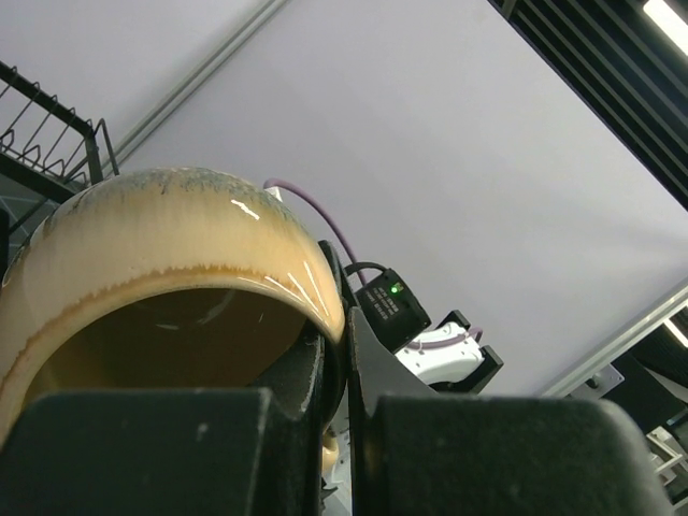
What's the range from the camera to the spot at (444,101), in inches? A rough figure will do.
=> 35 inches.
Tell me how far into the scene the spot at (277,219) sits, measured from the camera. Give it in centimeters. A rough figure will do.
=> 12 centimeters.
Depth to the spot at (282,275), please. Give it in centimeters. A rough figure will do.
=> 11 centimeters.
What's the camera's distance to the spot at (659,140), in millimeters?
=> 2528 millimeters.
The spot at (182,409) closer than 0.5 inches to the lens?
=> No.
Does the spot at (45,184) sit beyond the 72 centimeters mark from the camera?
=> No.
